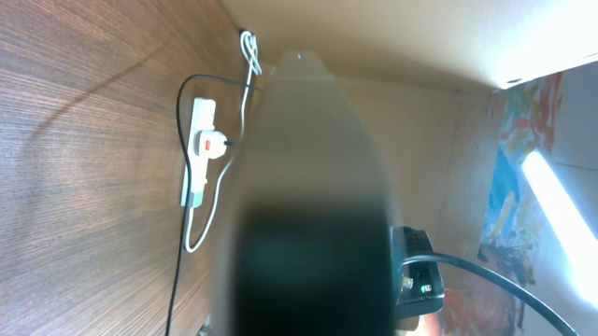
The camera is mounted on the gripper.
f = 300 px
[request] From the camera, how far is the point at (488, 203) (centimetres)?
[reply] approx. 93.4 centimetres
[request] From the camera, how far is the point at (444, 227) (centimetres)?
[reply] approx. 95.4 centimetres
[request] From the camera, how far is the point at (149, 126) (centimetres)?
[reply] approx. 41.5 centimetres
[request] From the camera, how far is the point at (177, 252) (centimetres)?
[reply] approx. 57.6 centimetres
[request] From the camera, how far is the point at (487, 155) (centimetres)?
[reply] approx. 92.4 centimetres
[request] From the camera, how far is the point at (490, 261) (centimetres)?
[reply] approx. 250.4 centimetres
